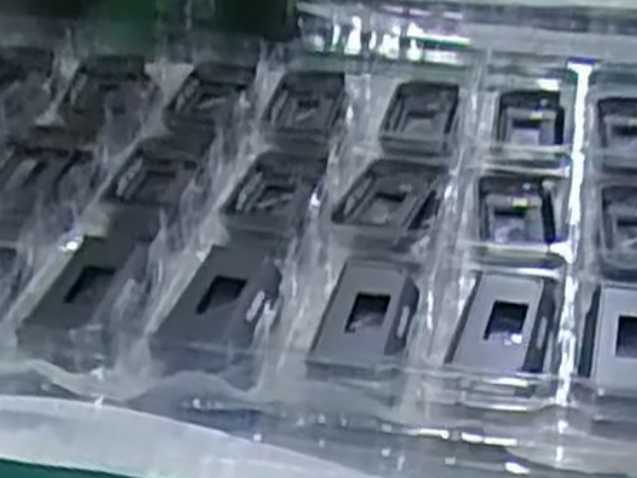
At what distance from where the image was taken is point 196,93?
2.122 feet

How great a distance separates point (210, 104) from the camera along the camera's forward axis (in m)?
0.64

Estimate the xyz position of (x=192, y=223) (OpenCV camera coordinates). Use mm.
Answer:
(-57, -7, 524)

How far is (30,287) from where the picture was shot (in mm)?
507

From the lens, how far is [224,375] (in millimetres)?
441

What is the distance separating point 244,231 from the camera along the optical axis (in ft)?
1.72

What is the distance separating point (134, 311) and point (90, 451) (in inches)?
2.42

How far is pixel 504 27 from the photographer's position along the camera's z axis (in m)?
0.74

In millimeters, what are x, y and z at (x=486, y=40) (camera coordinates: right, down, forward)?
(109, -128, 754)

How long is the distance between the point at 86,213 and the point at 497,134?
21.5 cm

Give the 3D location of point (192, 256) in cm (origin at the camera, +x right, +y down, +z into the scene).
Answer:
(-5.7, 0.8, 51.8)

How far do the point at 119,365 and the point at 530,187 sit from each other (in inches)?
8.75

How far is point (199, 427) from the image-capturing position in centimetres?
43.7

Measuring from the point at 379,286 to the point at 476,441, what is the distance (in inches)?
3.62

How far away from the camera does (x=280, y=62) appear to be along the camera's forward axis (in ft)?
2.20

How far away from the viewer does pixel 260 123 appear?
2.001 ft

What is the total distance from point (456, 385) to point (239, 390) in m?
0.08
